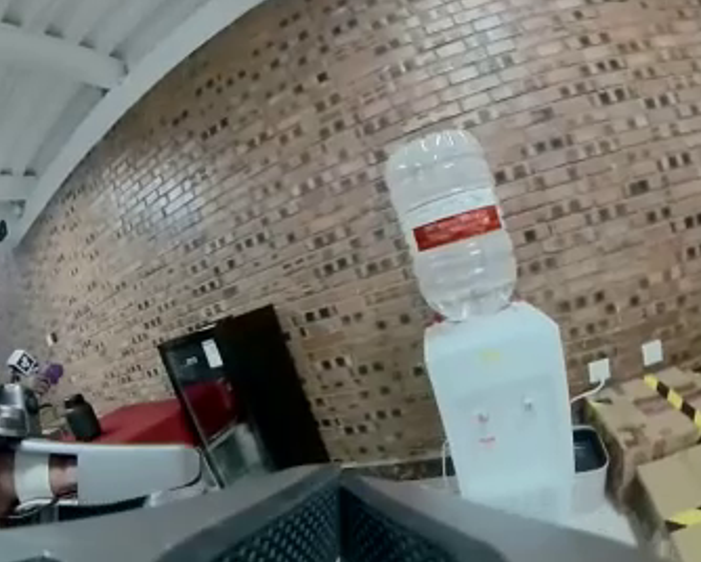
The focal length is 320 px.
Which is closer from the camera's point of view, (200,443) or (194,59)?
(200,443)

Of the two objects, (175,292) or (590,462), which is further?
(175,292)

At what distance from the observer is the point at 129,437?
975 mm

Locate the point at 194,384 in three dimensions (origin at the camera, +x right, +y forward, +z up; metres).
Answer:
(-0.627, 1.135, -0.409)

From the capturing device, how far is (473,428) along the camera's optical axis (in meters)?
0.650

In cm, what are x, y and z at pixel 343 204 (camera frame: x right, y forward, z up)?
(-2.9, 126.8, 31.1)

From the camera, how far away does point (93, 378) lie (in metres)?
2.077

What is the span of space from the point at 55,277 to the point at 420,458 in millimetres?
3055

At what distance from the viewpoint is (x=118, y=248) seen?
1.732 m

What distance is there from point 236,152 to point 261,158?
148mm

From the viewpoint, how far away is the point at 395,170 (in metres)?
0.719

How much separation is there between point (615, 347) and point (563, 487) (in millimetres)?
701

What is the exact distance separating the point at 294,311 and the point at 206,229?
0.618 m

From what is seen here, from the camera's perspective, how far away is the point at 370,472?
4.574ft

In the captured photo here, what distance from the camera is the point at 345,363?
1.367m

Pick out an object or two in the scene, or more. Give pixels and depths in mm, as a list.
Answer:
- dispenser (502, 403): 625 mm

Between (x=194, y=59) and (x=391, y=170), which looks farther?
(x=194, y=59)

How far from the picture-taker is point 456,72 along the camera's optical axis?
106.5 cm
